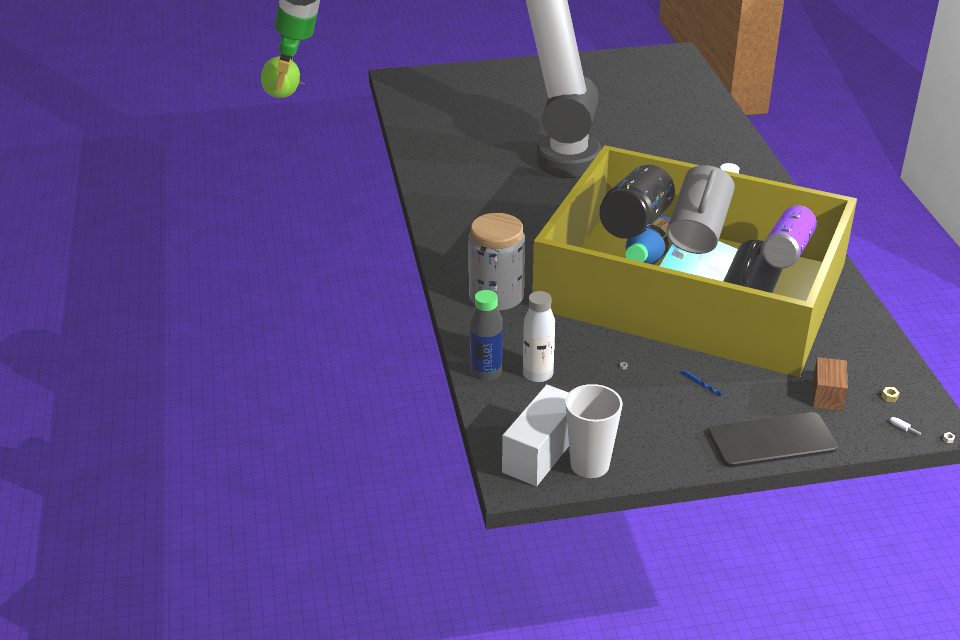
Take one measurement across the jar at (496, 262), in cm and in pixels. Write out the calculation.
Physical size ≈ 8.0 cm
Opposite edges: (469, 262), (524, 262)
Apparent size = 524 - 469 = 55 px
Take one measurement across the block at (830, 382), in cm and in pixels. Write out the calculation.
Physical size ≈ 6.8 cm
Opposite edges: (827, 408), (833, 359)
Apparent size = √((833 - 827)² + (408 - 359)²) = 49 px
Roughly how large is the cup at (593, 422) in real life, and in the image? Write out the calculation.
Physical size ≈ 11.8 cm
Opposite edges: (593, 384), (593, 477)
Apparent size = 477 - 384 = 93 px
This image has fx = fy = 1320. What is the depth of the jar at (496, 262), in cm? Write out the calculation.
Depth = focal length × physical size / apparent size = 1320 × 8.0 / 55 = 192.0 cm
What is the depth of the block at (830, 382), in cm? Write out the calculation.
Depth = focal length × physical size / apparent size = 1320 × 6.8 / 49 = 183.2 cm
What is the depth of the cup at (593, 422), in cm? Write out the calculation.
Depth = focal length × physical size / apparent size = 1320 × 11.8 / 93 = 167.5 cm
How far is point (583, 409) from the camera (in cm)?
166.7
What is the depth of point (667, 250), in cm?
199.8
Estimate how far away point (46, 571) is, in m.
2.446
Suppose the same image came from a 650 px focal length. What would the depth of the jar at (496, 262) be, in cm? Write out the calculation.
Depth = focal length × physical size / apparent size = 650 × 8.0 / 55 = 94.5 cm
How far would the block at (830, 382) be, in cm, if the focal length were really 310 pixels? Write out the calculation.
Depth = focal length × physical size / apparent size = 310 × 6.8 / 49 = 43.0 cm
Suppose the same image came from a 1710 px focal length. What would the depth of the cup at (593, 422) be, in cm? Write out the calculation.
Depth = focal length × physical size / apparent size = 1710 × 11.8 / 93 = 217.0 cm
